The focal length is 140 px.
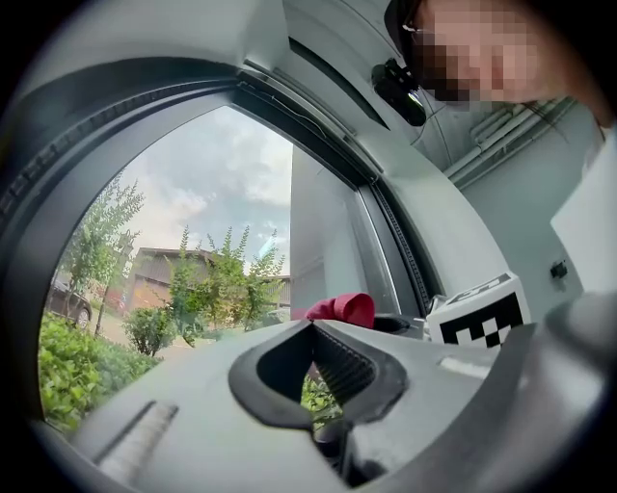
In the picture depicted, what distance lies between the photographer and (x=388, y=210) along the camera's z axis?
514 millimetres

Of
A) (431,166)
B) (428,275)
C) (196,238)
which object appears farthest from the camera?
(196,238)

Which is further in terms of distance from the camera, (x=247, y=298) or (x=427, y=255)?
(x=247, y=298)

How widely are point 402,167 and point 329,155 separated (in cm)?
36.7

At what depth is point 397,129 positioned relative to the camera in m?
1.016

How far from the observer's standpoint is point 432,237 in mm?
413

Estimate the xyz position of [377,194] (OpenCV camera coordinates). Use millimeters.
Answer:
(292, -225, 572)

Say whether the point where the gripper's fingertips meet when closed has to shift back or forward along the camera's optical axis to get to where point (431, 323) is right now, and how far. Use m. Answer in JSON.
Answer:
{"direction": "back", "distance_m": 0.044}

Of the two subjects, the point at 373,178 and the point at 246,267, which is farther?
the point at 246,267

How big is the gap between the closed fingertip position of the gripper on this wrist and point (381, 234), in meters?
0.481

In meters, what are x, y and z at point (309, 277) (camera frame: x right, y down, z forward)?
(0.003, 0.197, 0.885)

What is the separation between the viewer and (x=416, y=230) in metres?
0.461

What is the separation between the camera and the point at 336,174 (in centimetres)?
63.2

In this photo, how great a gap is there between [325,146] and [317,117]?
0.355 feet

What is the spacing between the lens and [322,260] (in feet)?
2.730

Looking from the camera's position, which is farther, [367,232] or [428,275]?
[367,232]

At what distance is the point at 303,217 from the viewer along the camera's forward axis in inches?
46.97

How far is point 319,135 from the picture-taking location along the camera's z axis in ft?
1.398

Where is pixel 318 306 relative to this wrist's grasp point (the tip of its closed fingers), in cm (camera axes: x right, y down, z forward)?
(0.3, 2.3, 6.3)

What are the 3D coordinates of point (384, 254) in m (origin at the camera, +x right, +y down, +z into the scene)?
(0.262, 0.030, 0.476)

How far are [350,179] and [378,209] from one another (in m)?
0.204

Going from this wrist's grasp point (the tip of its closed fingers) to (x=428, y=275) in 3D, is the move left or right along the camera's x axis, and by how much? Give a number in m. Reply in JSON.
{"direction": "right", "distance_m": 0.362}

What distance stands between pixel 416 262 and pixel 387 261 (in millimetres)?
99

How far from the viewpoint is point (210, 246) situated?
6.428 feet

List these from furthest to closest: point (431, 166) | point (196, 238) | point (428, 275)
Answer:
point (196, 238) → point (431, 166) → point (428, 275)

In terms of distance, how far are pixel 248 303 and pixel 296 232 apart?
1.532m

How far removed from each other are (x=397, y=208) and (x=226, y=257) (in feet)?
7.456
